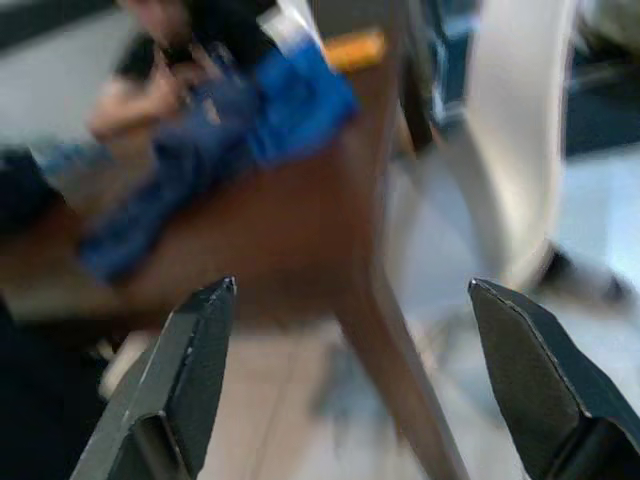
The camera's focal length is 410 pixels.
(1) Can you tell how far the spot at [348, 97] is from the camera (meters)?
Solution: 0.488 m
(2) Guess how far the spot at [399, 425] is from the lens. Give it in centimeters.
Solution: 43.5 cm
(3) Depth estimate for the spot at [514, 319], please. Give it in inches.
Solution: 3.5 in
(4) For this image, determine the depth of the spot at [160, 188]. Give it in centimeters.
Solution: 44.6 cm
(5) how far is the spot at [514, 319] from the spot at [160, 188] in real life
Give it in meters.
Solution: 0.424 m
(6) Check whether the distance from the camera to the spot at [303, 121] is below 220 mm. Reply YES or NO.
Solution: NO
